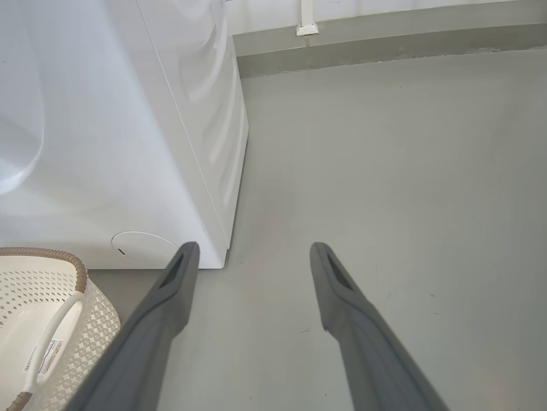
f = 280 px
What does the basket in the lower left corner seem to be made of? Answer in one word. Plastic
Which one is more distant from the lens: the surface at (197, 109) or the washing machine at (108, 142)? surface at (197, 109)
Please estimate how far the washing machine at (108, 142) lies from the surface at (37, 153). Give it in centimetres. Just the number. 10.3
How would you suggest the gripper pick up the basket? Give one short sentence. Grip it by its pale handle and lift it gently upward.
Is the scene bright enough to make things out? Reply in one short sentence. Yes, the scene is evenly and brightly lit, so the main objects are easy to make out.
